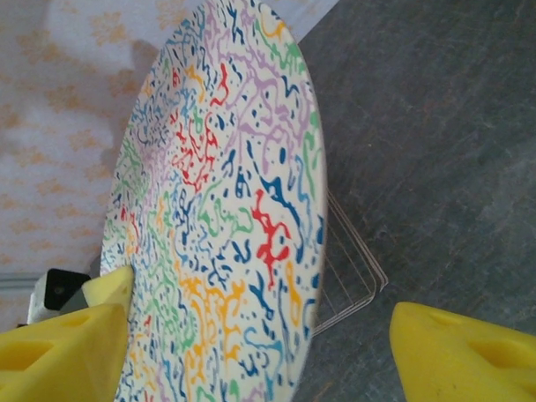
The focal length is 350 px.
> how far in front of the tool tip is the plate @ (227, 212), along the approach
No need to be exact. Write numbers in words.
Seven centimetres
